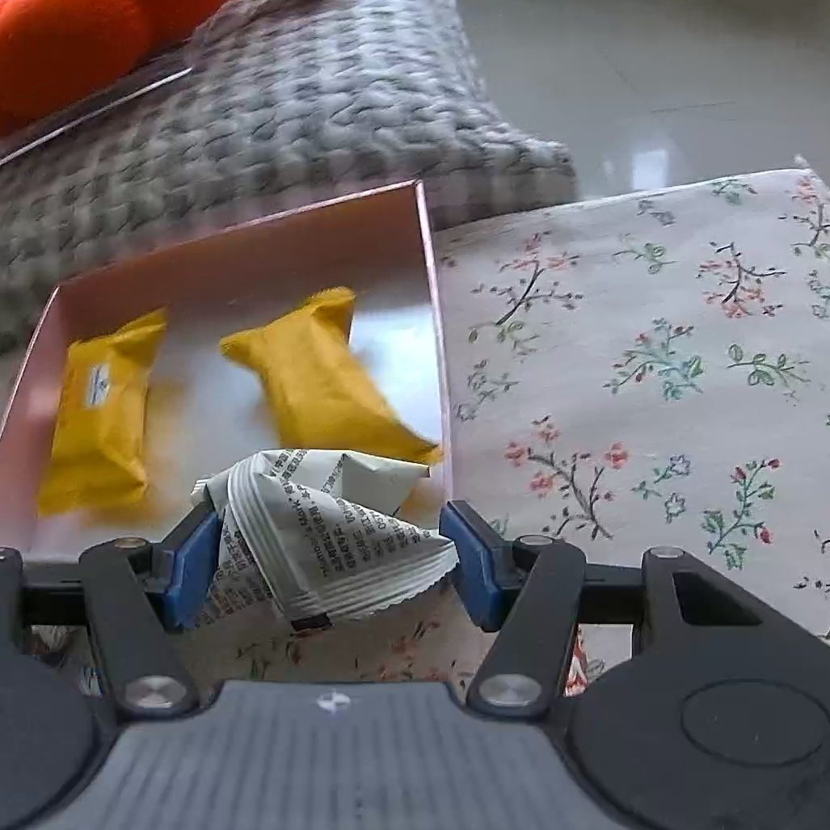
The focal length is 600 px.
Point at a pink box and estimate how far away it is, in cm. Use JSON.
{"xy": [216, 284], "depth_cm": 35.3}
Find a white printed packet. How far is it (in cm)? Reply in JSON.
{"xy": [316, 536], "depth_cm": 12.1}
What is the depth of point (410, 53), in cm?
37.4
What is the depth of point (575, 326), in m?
0.273
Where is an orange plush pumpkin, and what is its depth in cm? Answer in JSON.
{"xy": [37, 48], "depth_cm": 35.2}
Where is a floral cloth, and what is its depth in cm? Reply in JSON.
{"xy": [715, 372], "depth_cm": 23.5}
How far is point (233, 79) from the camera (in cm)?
39.5
